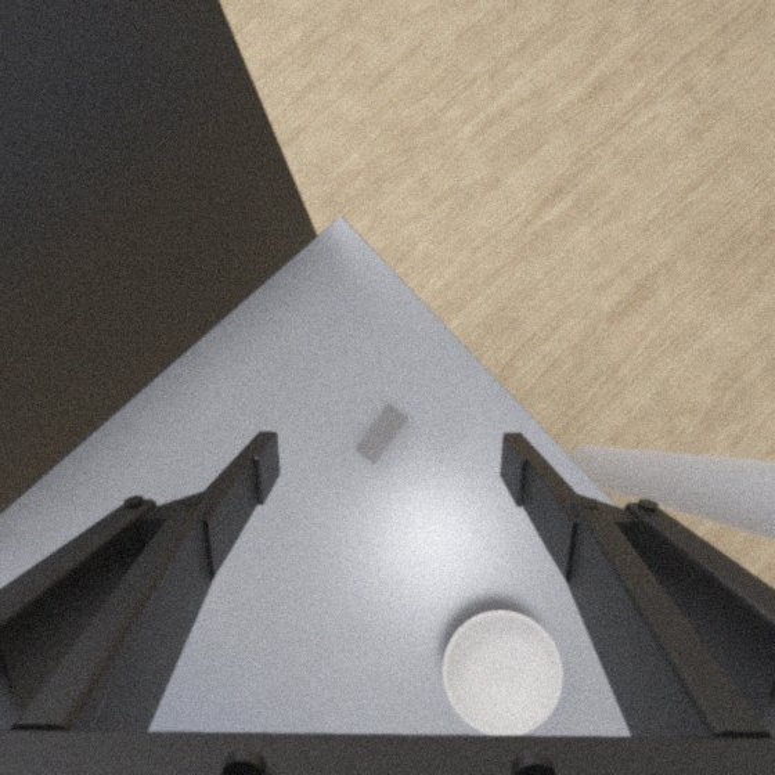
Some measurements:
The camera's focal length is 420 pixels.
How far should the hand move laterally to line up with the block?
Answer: Left 8 mm
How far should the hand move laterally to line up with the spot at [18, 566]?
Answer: Left 341 mm
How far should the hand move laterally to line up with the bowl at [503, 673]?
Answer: Right 97 mm
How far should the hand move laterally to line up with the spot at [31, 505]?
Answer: Left 334 mm
